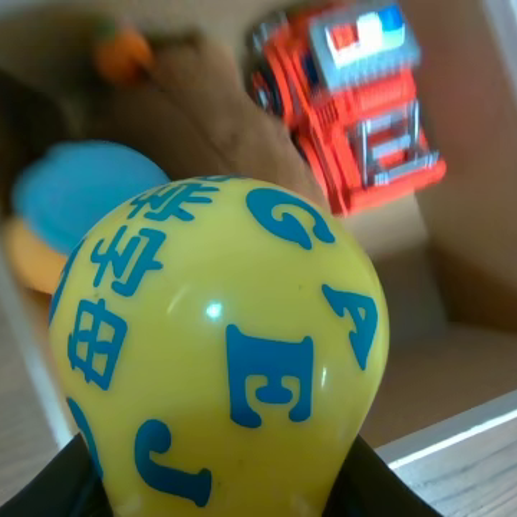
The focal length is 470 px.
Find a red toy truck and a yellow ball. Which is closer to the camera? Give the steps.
Red toy truck: pixel (339, 50), depth ≈ 17.4 cm
Yellow ball: pixel (221, 318), depth ≈ 5.9 cm
Compare the depths: 5.9 < 17.4
Answer: yellow ball
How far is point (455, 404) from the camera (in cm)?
17.3
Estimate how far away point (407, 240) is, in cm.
25.4
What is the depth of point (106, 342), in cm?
6.1
